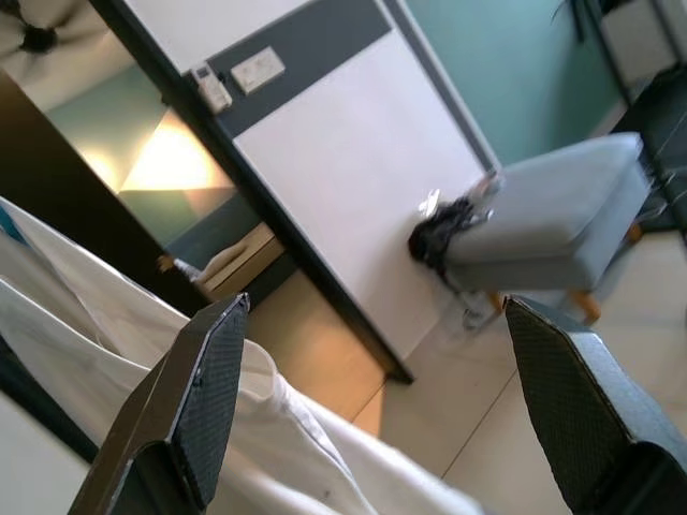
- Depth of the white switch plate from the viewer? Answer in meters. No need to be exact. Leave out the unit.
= 1.2
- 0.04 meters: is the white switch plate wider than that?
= yes
